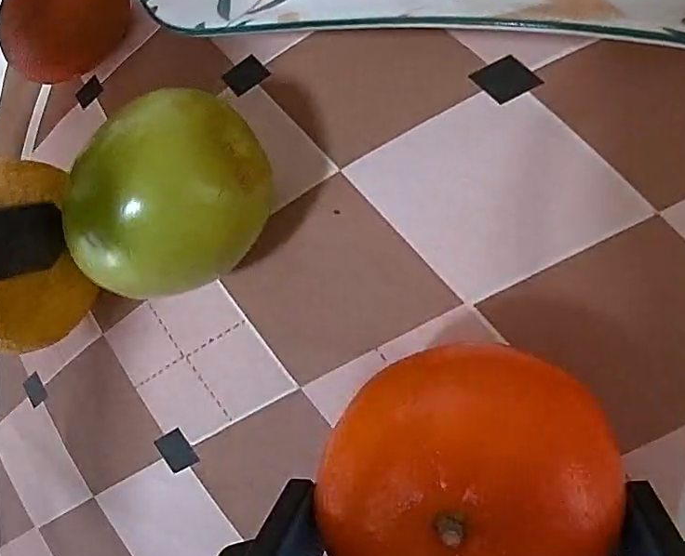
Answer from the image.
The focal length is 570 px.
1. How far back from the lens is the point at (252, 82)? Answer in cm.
17.5 cm
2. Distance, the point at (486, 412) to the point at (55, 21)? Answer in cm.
19.1 cm
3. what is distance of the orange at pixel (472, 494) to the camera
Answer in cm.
8.3 cm
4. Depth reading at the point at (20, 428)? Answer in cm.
21.4 cm
